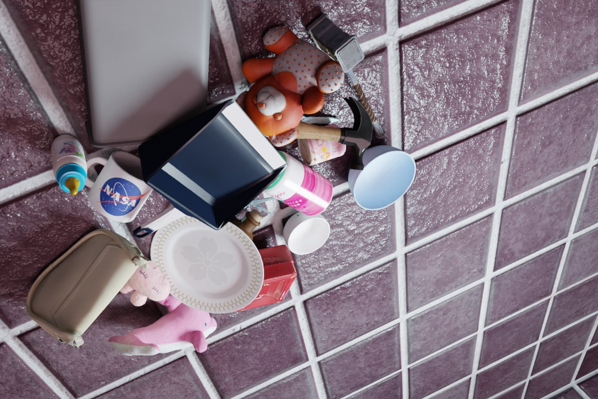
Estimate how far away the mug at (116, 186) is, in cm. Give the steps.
Opposite edges: (119, 150), (119, 222)
Real span: about 12.5 cm
Span in pixels = 222 - 150 = 72 px
Focal length: about 510 px
Distance = focal length * real span / span in pixels = 510 * 12.5 / 72 = 88.5 cm
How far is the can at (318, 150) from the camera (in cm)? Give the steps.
Opposite edges: (298, 148), (346, 149)
Real span: about 9.4 cm
Span in pixels = sqrt((346 - 298)^2 + (149 - 148)^2) = 48 px
Distance = focal length * real span / span in pixels = 510 * 9.4 / 48 = 99.9 cm
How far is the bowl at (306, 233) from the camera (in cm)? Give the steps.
Opposite edges: (283, 233), (330, 233)
Real span: about 10.6 cm
Span in pixels = 330 - 283 = 47 px
Distance = focal length * real span / span in pixels = 510 * 10.6 / 47 = 115.0 cm
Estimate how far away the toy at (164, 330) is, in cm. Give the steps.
Opposite edges: (110, 337), (212, 332)
Real span: about 22.7 cm
Span in pixels = sqrt((212 - 110)^2 + (337 - 332)^2) = 102 px
Distance = focal length * real span / span in pixels = 510 * 22.7 / 102 = 113.5 cm
